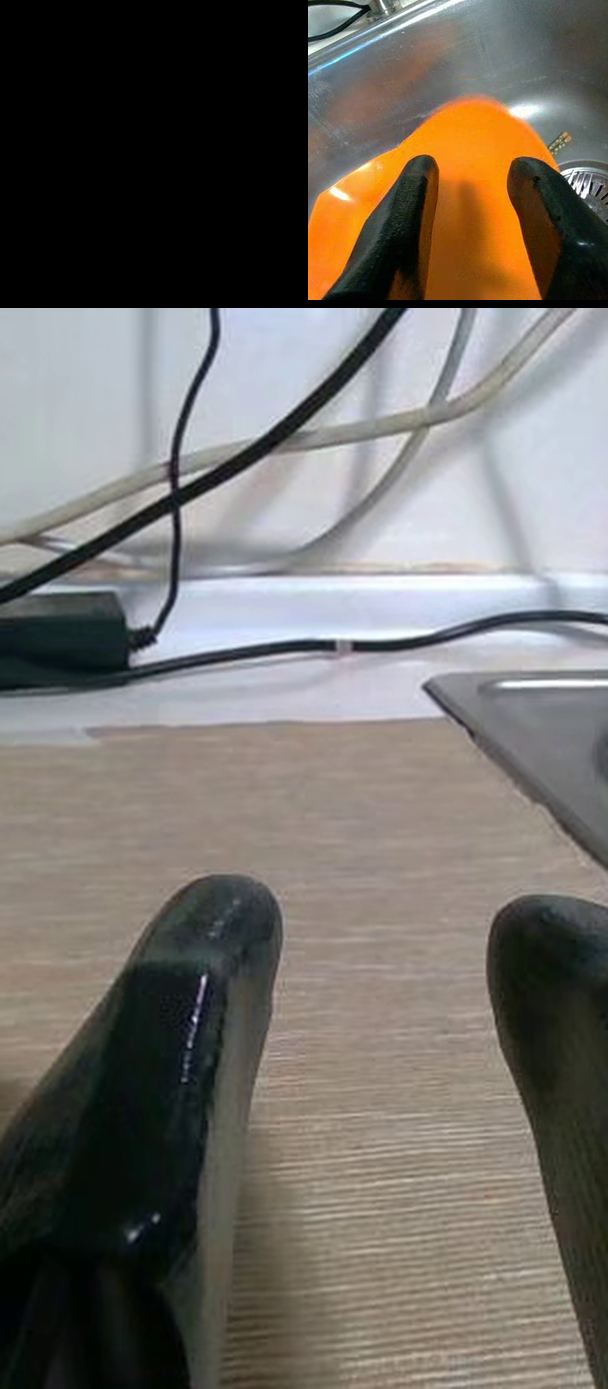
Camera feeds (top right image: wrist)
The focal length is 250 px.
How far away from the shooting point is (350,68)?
28.2cm

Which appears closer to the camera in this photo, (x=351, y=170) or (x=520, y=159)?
(x=520, y=159)

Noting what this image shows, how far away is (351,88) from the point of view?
11.61 inches

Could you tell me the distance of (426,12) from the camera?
0.893 ft

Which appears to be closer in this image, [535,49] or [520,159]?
[520,159]

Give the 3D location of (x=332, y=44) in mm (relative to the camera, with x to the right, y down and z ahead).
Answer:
(-144, -121, 282)

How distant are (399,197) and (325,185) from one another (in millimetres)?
311

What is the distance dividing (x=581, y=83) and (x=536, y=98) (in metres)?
0.062

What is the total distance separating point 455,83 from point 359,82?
0.390 ft

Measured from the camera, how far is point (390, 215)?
2.44 inches

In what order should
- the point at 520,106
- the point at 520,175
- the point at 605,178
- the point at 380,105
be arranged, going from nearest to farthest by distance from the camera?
the point at 520,175
the point at 605,178
the point at 380,105
the point at 520,106

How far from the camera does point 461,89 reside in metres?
0.335

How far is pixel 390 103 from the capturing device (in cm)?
32.0

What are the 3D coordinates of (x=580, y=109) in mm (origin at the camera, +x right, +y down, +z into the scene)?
(157, -53, 321)

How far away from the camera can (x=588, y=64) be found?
286mm

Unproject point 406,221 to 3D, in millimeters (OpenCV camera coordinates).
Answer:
(-13, 17, 61)

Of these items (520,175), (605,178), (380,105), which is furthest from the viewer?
(380,105)

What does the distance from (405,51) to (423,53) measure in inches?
0.86

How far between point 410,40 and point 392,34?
0.021m

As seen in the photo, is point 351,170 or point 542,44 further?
point 351,170

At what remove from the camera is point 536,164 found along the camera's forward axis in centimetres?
8.5

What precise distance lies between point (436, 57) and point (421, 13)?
5.0cm

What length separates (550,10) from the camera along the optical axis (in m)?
0.268
